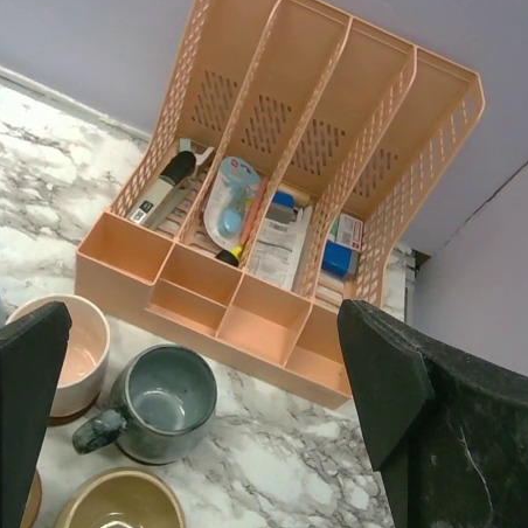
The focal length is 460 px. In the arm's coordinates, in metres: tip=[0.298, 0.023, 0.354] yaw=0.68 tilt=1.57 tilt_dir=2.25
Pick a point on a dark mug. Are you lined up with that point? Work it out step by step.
Dark mug: at (164, 395)
Where the gripper would land if lowered vertically: (118, 488)
Gap right in the image ≈ 0.041 m
Gap up in the image ≈ 0.102 m
Image right, in the arm's axes = (cos(yaw), sin(yaw)) = (cos(0.68), sin(0.68)) = (0.778, 0.629)
Image up, in the arm's axes = (-sin(yaw), cos(yaw)) = (-0.629, 0.778)
Move = gap right · image right + gap up · image up = 0.041 · (0.778, 0.629) + 0.102 · (-0.629, 0.778) = (-0.032, 0.105) m
Target = tip + move = (0.298, 0.023) + (-0.032, 0.105) = (0.266, 0.128) m
Distance to move = √((-0.032)² + 0.105²) = 0.110 m
Lined up (within 0.02 m)? 0.110 ≥ 0.02, so no
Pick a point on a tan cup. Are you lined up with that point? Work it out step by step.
Tan cup: at (83, 387)
Where the gripper would land if lowered vertically: (118, 488)
Gap right in the image ≈ -0.037 m
Gap up in the image ≈ 0.076 m
Image right, in the arm's axes = (cos(yaw), sin(yaw)) = (cos(0.68), sin(0.68)) = (0.778, 0.629)
Image up, in the arm's axes = (-sin(yaw), cos(yaw)) = (-0.629, 0.778)
Move = gap right · image right + gap up · image up = -0.037 · (0.778, 0.629) + 0.076 · (-0.629, 0.778) = (-0.077, 0.036) m
Target = tip + move = (0.298, 0.023) + (-0.077, 0.036) = (0.221, 0.059) m
Distance to move = √((-0.077)² + 0.036²) = 0.085 m
Lined up (within 0.02 m)? 0.085 ≥ 0.02, so no
